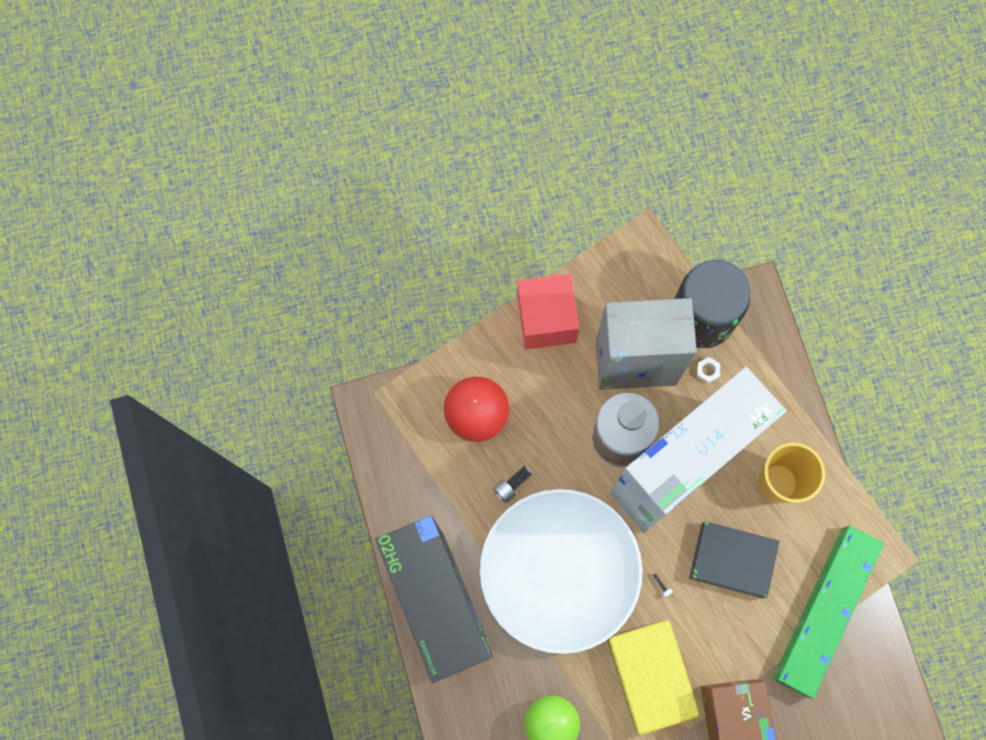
Operator: Say the depth of the point at column 533, row 594. Give it in centimeters.
Robot: 139
Operator: If I'm looking through this camera, how far away is the cup at column 791, row 474, in centimeters?
Robot: 142
Operator: does the point at column 244, row 349 exceed 300 centimetres in distance from the camera
Robot: nope
Operator: Checking: how far is the box at column 827, row 612 from my camera right now, in centimeters?
Robot: 135
Operator: So how far is the point at column 677, row 415 from the bottle at column 624, row 429, in centimeters?
Robot: 16
